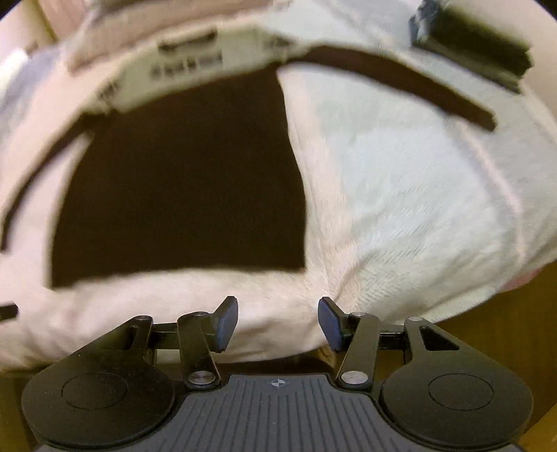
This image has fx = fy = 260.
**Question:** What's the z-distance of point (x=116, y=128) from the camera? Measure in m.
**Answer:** 0.372 m

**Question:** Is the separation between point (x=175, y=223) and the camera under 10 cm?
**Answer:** no

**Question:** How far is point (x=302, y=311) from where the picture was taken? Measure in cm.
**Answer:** 25.0 cm

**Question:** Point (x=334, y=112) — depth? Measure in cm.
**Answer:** 32.8 cm

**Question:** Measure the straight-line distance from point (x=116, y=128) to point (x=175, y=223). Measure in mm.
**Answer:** 262 mm

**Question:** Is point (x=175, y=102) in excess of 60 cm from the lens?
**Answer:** no

